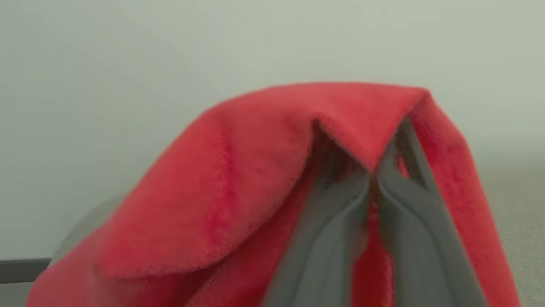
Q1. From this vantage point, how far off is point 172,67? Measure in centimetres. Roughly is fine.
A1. 62

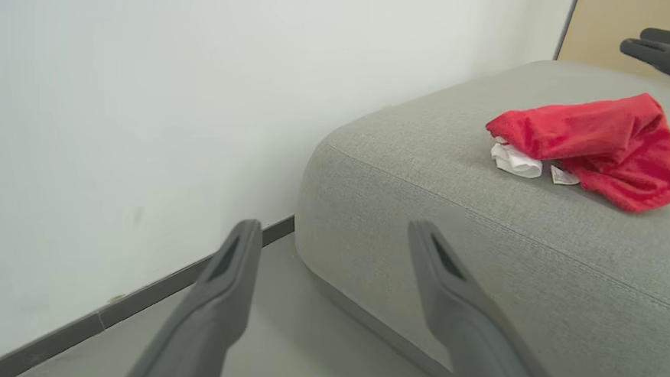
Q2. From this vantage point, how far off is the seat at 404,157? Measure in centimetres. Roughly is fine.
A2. 51

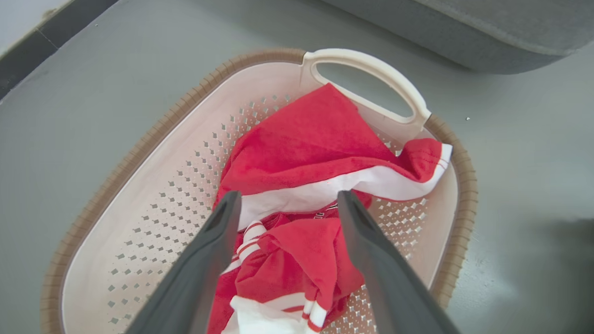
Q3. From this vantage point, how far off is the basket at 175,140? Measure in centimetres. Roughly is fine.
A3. 22

